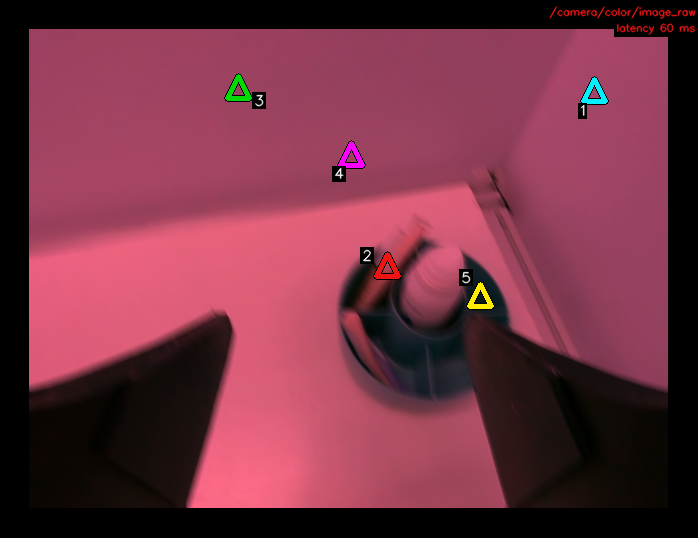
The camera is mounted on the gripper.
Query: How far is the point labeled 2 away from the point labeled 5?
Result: 9.3 centimeters.
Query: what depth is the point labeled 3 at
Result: 37.0 centimeters.
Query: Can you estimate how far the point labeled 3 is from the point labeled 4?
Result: 15.8 centimeters.
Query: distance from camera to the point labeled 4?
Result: 48.0 centimeters.
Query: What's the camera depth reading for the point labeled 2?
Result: 35.7 centimeters.
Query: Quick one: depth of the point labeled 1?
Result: 38.5 centimeters.
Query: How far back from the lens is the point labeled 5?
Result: 36.7 centimeters.
